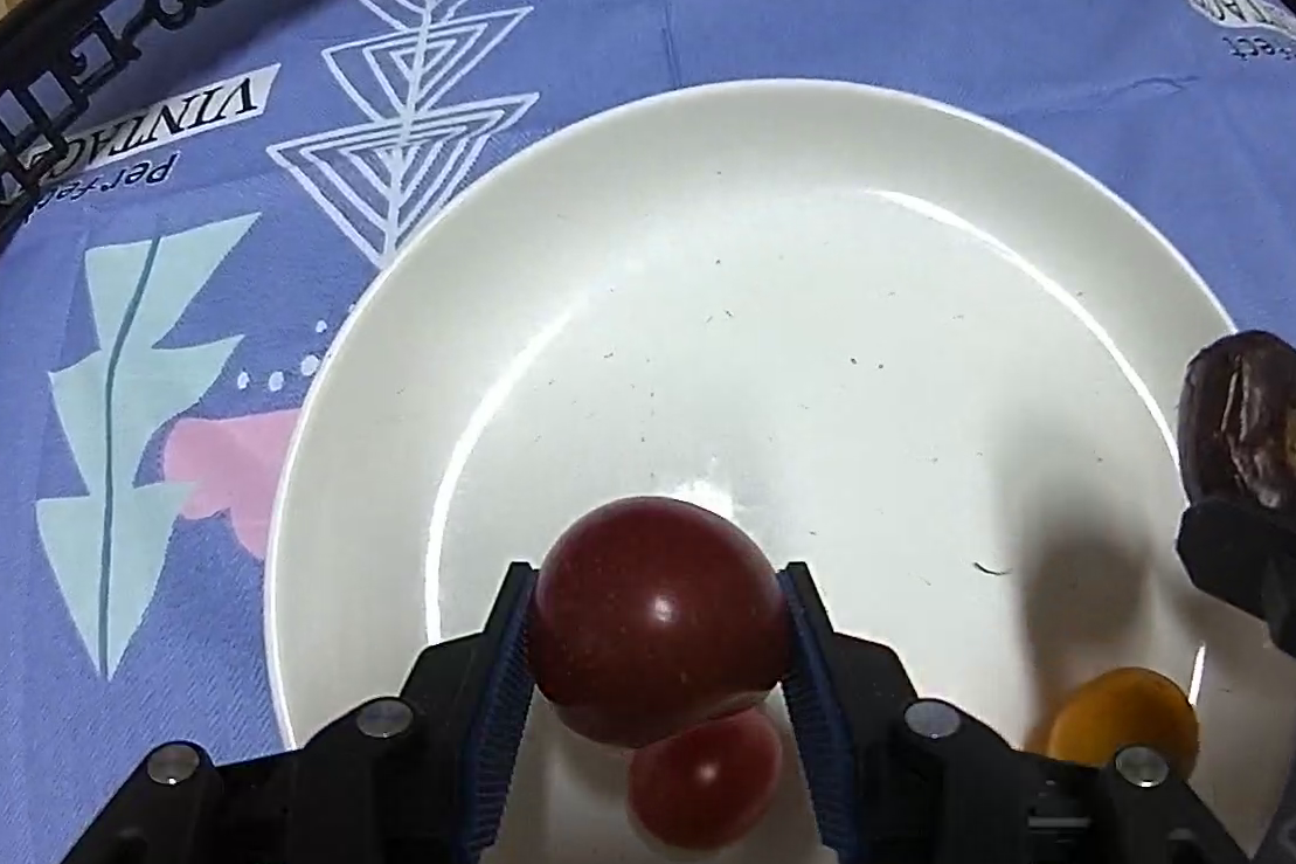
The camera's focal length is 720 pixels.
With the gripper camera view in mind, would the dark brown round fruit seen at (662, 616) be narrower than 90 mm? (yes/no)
yes
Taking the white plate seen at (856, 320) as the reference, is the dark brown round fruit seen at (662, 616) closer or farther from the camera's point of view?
closer
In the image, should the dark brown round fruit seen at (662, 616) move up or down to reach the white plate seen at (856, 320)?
up
